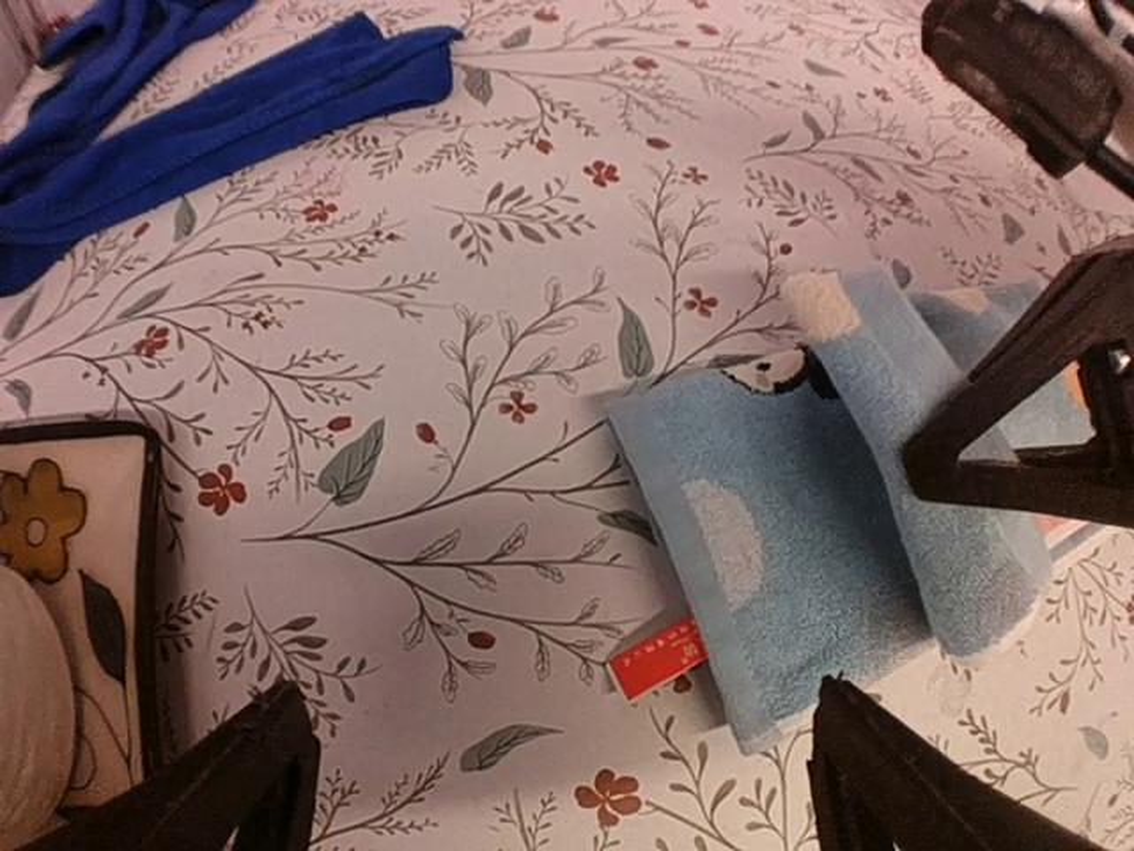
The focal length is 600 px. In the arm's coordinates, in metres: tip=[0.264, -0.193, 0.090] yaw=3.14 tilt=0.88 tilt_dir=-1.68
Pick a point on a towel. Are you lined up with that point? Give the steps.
Towel: pixel (817, 571)
Spot straight below the gripper: (529, 702)
Offset right in the picture ≈ 0.093 m
Offset up in the picture ≈ 0.037 m
Picture right, in the arm's axes = (cos(yaw), sin(yaw)) = (cos(3.14), sin(3.14)) = (-1.000, 0.002)
Picture up, in the arm's axes = (-sin(yaw), cos(yaw)) = (-0.002, -1.000)
Move = offset right × picture right + offset up × picture up = 0.093 × (-1.000, 0.002) + 0.037 × (-0.002, -1.000) = (-0.093, -0.037) m
Goal = tip + move = (0.264, -0.193) + (-0.093, -0.037) = (0.171, -0.230) m
Length of the move = √((-0.093)² + (-0.037)²) = 0.100 m
Lined up (within 0.02 m)? 0.100 ≥ 0.02, so no
